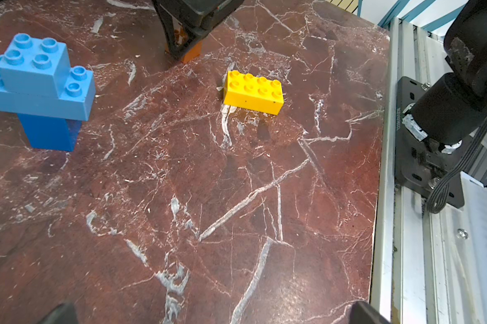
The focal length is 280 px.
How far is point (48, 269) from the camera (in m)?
0.18
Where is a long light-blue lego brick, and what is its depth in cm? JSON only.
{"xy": [32, 65], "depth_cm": 17.7}
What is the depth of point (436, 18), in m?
0.54
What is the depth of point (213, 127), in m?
0.29
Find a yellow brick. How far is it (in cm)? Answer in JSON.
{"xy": [251, 92], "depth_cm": 30.3}
